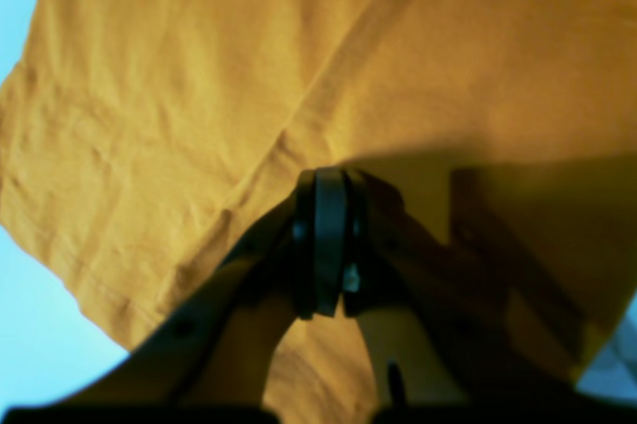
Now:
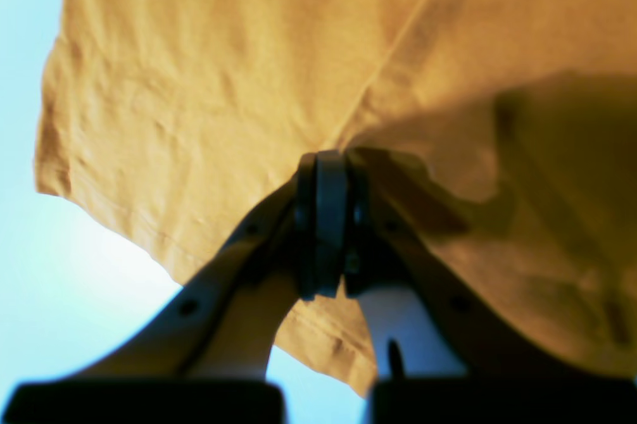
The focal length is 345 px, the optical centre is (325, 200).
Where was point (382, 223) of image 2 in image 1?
on the gripper
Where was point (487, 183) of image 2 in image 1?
moved
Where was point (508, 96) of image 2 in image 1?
moved
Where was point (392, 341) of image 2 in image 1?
on the gripper
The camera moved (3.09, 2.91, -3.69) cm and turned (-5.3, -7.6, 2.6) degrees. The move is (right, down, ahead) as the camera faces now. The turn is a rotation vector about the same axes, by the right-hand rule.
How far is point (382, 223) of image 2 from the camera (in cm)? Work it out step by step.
Same point in image 1: it moves with the camera, so can't triangulate
Estimated depth ≈ 8.8 cm
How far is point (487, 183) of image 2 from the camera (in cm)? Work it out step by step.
Same point in image 1: it moved, so can't triangulate
Estimated depth ≈ 11.2 cm
